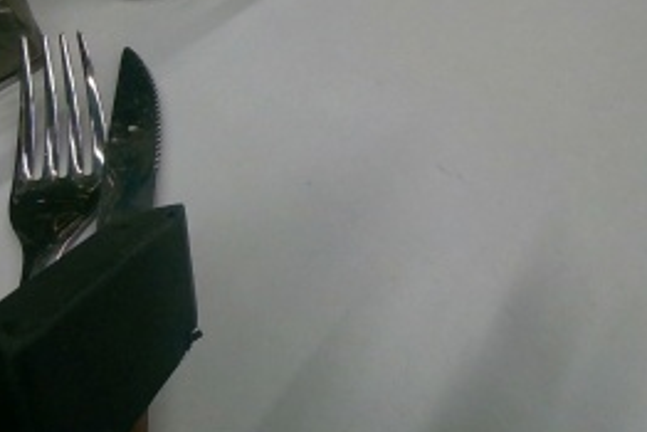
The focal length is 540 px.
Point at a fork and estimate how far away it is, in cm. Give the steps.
Position in the image: (53, 206)
Edge pixels: (16, 155), (102, 161)
Span in the image = sqrt((102 - 16)^2 + (161 - 155)^2) = 86 px
Physical span ≈ 2.4 cm
Distance = focal length * physical span / span in the image = 540 * 2.4 / 86 = 15.1 cm
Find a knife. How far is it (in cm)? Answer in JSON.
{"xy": [132, 146], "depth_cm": 15.8}
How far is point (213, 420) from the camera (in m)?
0.121
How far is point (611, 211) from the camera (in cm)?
17.3
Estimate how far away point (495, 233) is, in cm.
16.3
